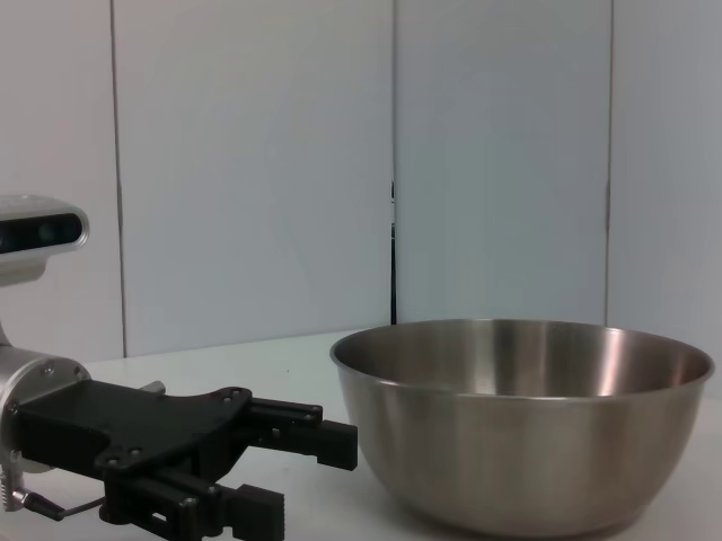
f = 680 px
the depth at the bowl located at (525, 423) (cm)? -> About 33.4 centimeters from the camera.
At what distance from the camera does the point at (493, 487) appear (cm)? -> It's roughly 34.7 centimeters from the lens.
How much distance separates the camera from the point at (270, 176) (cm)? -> About 93.1 centimeters.
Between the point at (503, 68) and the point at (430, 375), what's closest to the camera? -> That's the point at (430, 375).
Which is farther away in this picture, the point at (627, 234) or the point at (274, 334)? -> Probably the point at (274, 334).
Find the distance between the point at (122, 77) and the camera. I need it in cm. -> Looks like 81.5 centimeters.
